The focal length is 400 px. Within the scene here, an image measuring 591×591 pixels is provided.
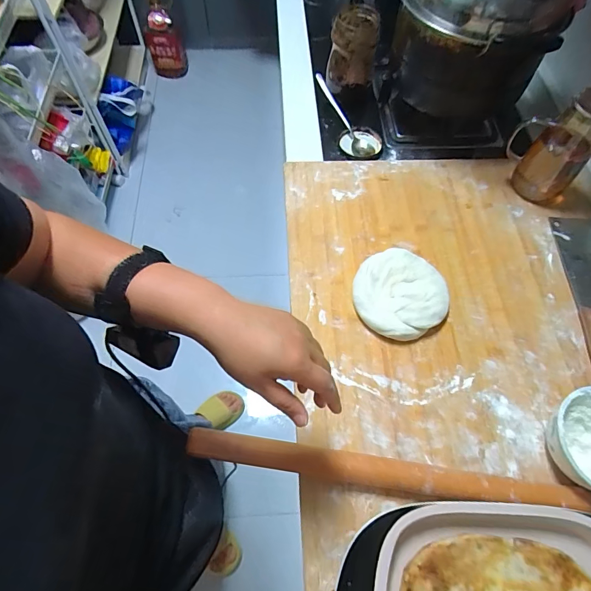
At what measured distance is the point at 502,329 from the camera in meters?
0.582

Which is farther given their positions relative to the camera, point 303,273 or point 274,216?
point 274,216

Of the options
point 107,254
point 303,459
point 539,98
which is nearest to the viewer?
point 107,254

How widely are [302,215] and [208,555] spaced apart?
1.607ft

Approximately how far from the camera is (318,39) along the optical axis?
108.1 centimetres

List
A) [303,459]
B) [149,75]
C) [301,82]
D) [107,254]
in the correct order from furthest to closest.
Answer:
1. [149,75]
2. [301,82]
3. [303,459]
4. [107,254]

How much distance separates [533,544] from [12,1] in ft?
5.077

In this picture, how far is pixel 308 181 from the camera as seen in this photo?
71.2cm

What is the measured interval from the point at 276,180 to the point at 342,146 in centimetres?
161.8

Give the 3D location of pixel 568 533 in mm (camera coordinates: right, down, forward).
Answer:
(291, 252, 424)

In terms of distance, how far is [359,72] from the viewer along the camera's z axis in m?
0.715

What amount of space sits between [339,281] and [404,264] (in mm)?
102

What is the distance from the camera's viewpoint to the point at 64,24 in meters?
1.194

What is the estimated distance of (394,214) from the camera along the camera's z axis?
2.214 ft

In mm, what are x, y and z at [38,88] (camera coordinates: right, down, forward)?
(-689, -557, 1071)

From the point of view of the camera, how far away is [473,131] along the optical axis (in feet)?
2.364

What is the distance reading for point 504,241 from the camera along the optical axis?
64.2cm

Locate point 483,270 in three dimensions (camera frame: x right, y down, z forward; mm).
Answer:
(299, -41, 626)

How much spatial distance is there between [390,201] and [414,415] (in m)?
0.360

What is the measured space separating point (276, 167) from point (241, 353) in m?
2.118

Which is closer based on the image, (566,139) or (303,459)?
(303,459)

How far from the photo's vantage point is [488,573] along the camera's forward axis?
1.312 feet
